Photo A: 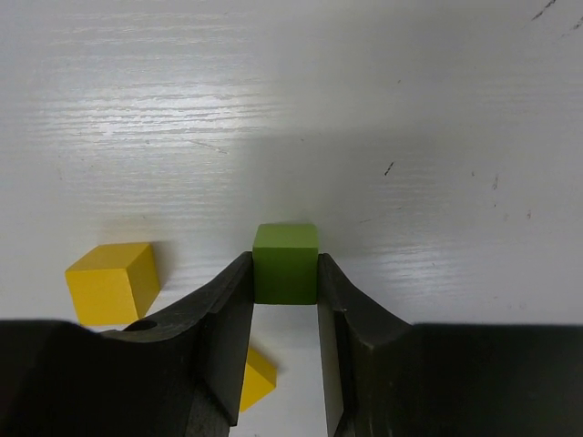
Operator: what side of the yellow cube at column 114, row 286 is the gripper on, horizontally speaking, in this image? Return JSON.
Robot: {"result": "right"}
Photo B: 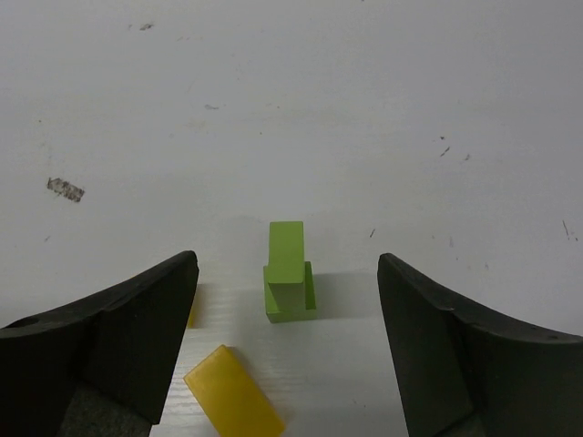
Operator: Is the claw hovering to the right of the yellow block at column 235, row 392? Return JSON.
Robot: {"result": true}
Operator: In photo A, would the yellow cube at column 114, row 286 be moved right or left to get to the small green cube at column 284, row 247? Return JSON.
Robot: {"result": "right"}
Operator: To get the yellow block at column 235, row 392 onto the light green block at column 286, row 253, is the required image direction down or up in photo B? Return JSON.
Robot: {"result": "up"}
